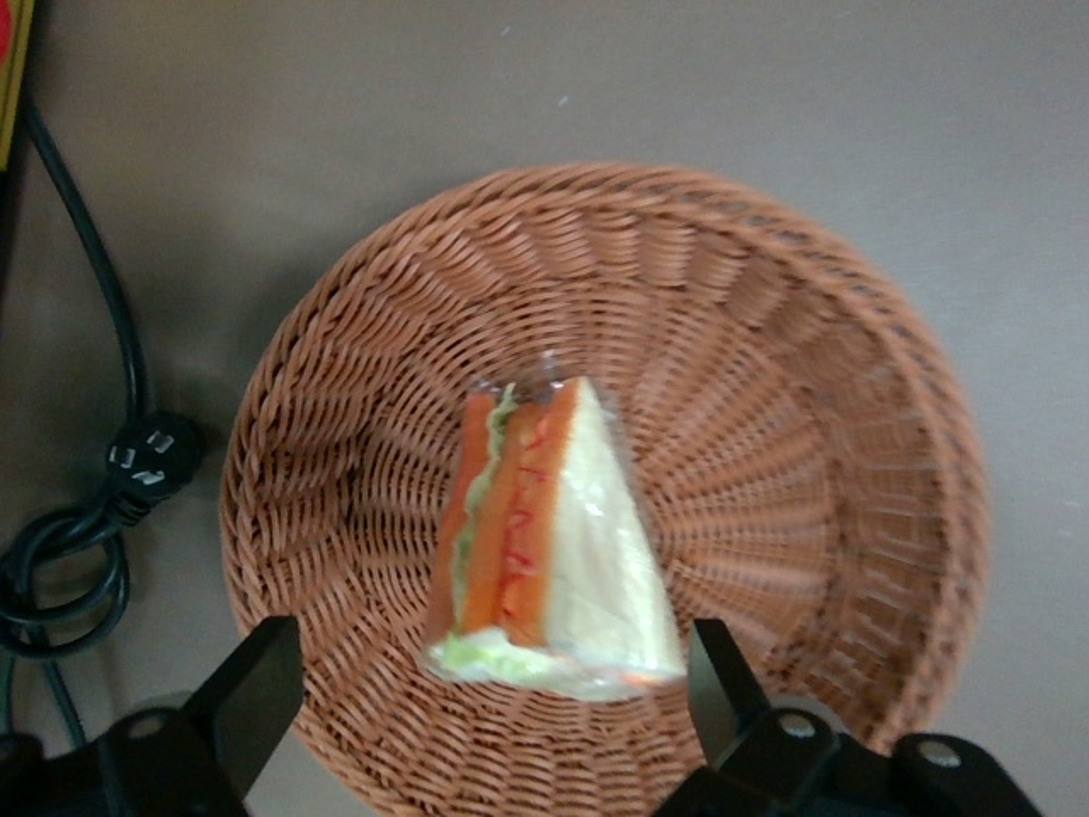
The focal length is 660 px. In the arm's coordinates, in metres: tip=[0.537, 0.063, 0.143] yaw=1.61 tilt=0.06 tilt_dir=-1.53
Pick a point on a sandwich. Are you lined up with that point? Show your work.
Sandwich: pixel (553, 537)
Going straight down, the gripper lands at: (509, 594)
Gap right in the image: about 0.011 m
Gap up in the image: about 0.010 m
Image right, in the arm's axes = (cos(yaw), sin(yaw)) = (cos(1.61), sin(1.61)) = (-0.039, 0.999)
Image up, in the arm's axes = (-sin(yaw), cos(yaw)) = (-0.999, -0.039)
Move = gap right * image right + gap up * image up = 0.011 * (-0.039, 0.999) + 0.010 * (-0.999, -0.039) = (-0.010, 0.011) m
Goal = tip + move = (0.537, 0.063) + (-0.010, 0.011) = (0.527, 0.074) m
Distance to move = sqrt((-0.010)^2 + 0.011^2) = 0.015 m
Lined up (within 0.02 m)? 0.015 < 0.02, so yes
